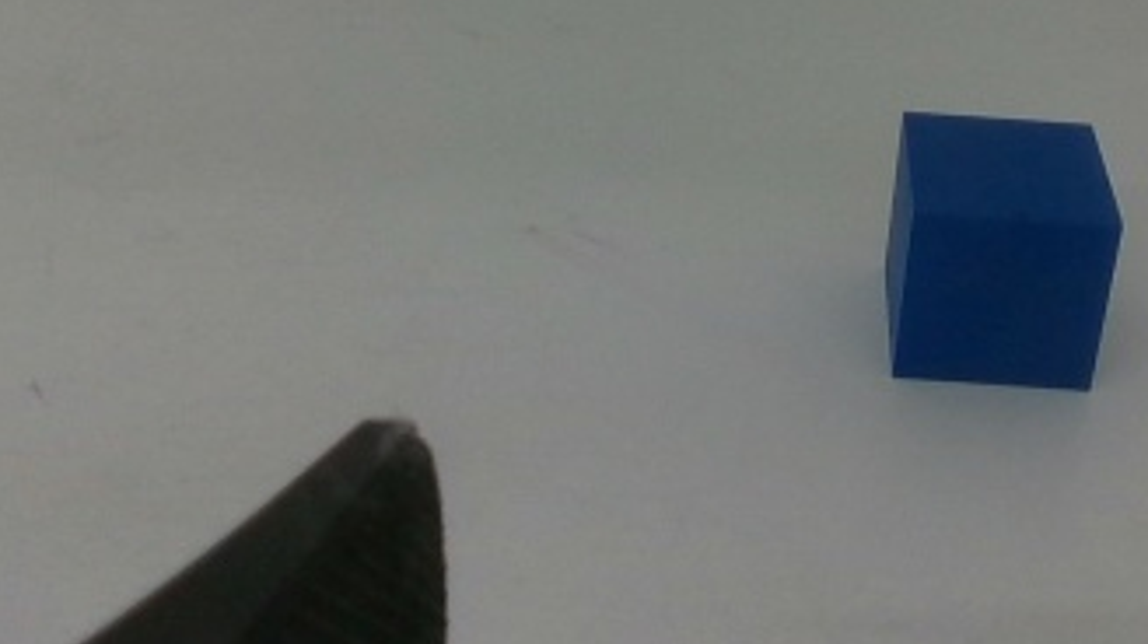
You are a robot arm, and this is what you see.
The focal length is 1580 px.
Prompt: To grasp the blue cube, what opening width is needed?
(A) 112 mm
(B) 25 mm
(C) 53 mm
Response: (C) 53 mm

